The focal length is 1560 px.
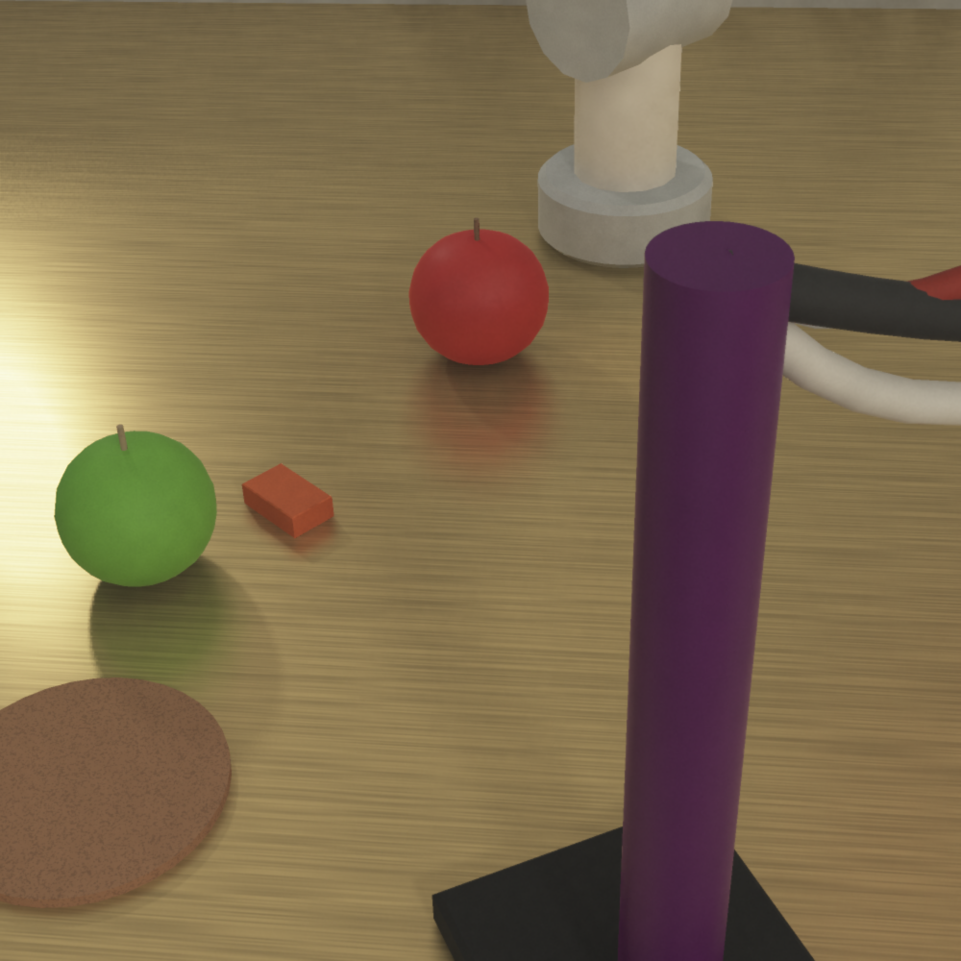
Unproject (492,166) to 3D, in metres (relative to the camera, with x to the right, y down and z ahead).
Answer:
(0.007, -0.180, 0.895)

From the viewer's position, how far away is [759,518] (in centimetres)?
31.7

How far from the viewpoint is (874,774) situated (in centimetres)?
51.2

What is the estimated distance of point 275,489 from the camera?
2.069 ft

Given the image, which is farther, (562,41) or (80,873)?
(562,41)

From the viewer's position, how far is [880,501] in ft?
2.069

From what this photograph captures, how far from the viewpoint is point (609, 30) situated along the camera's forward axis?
720mm

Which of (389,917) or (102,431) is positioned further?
(102,431)

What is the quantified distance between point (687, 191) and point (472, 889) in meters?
0.432

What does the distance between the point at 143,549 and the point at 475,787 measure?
15.4 centimetres

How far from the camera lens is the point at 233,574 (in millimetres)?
605

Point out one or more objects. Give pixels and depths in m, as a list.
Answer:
- block (287, 500): 0.625 m

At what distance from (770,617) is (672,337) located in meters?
0.304

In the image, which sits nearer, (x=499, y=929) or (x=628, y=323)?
(x=499, y=929)

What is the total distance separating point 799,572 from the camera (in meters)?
0.596

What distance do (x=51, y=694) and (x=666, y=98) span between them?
1.365ft

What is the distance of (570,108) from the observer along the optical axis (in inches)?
37.75

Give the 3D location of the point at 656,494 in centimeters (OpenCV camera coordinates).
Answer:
(3.6, 0.3, 31.3)
